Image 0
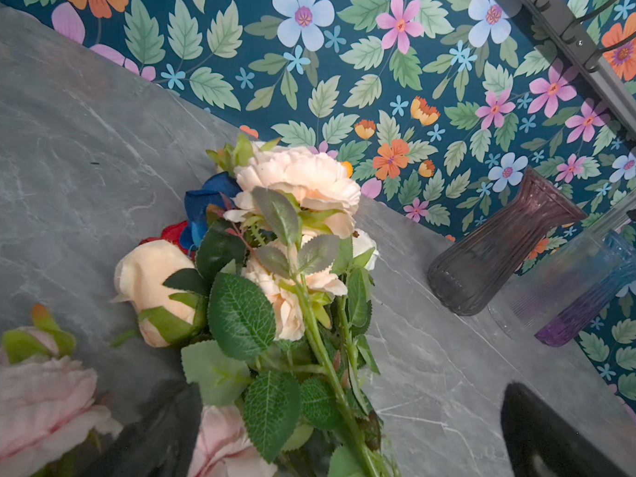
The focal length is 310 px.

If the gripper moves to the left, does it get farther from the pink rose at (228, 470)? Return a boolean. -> False
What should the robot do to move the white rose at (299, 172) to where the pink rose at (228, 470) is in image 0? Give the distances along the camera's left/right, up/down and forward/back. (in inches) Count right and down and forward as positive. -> -1.1, 5.2, -0.9
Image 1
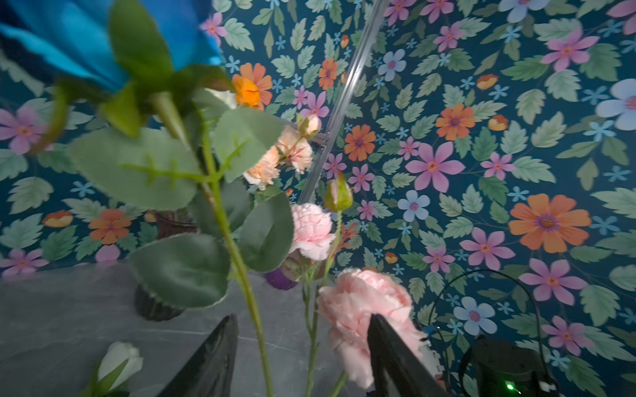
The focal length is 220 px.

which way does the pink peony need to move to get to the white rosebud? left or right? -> left
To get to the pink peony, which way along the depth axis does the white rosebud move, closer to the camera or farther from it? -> closer
